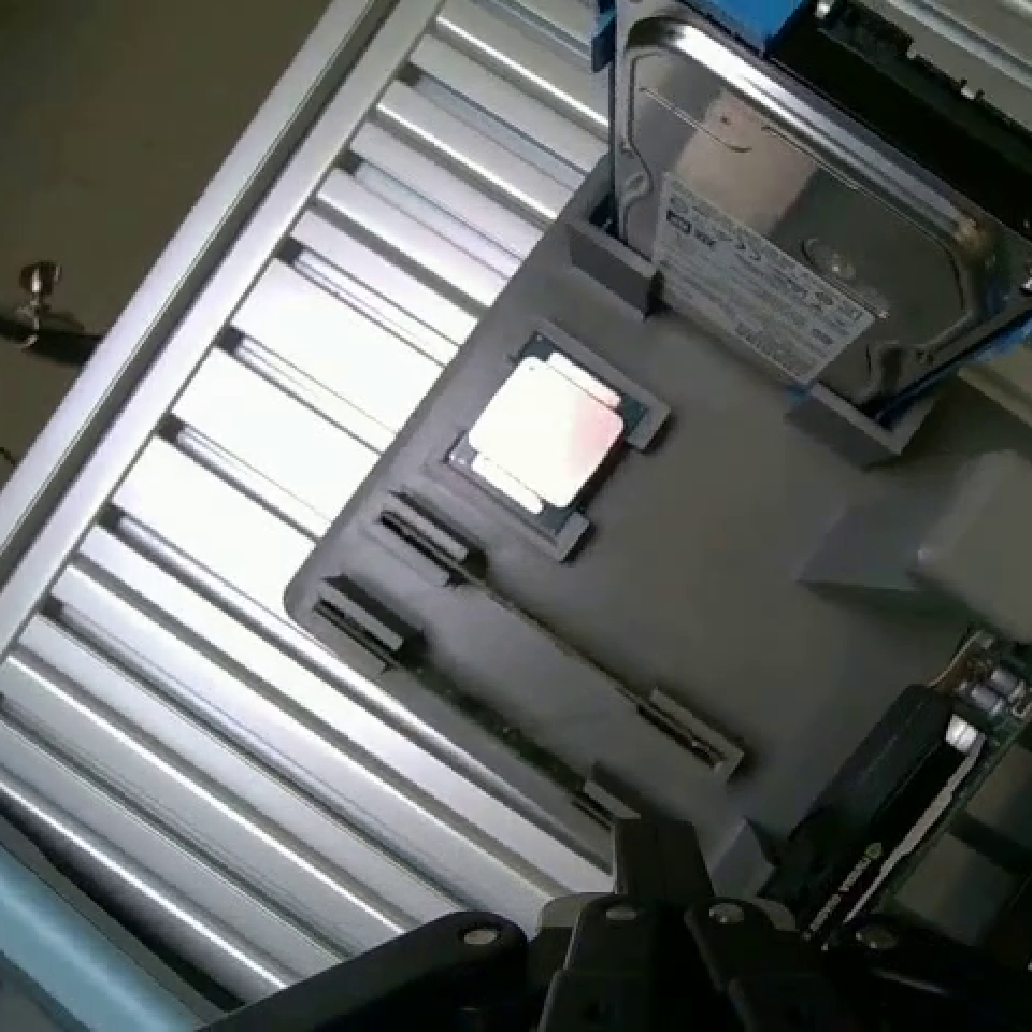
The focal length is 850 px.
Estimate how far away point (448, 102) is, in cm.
31.9
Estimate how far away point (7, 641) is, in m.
0.309
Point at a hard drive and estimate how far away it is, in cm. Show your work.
Location: (815, 213)
Edges: (618, 59), (1026, 326)
Span in pixels = √((1026 − 618)² + (326 − 59)²) = 488 px
Actual span ≈ 9.9 cm
Depth = focal length × actual span / span in pixels = 850 × 9.9 / 488 = 17.2 cm
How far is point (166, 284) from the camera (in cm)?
31.3
